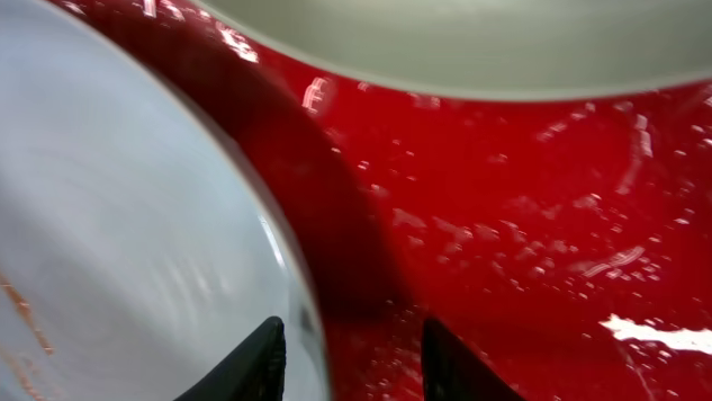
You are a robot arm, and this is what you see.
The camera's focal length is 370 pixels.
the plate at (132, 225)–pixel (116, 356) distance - 5.3 centimeters
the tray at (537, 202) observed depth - 8.1 centimeters
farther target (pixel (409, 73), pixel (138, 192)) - pixel (138, 192)
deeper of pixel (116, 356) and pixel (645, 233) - pixel (116, 356)
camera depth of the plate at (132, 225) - 10.6 centimeters
